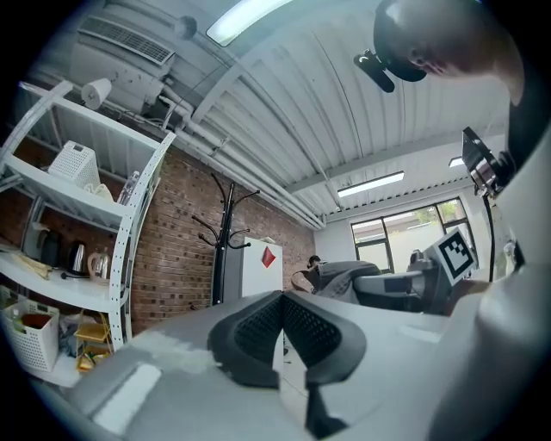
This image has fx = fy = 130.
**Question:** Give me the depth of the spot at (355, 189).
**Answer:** 1.93 m

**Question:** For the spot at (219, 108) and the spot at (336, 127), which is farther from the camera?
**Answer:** the spot at (336, 127)

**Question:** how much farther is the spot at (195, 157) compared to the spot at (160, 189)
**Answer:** 0.37 m

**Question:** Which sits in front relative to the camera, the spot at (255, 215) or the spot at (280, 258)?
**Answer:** the spot at (280, 258)

